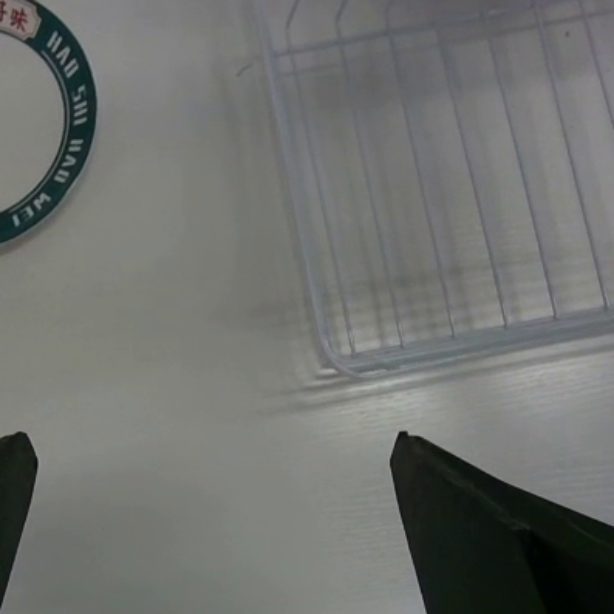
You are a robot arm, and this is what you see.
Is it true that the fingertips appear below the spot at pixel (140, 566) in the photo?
No.
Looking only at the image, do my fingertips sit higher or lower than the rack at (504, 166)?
The fingertips are lower in the image.
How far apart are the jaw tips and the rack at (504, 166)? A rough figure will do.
320 mm, roughly.
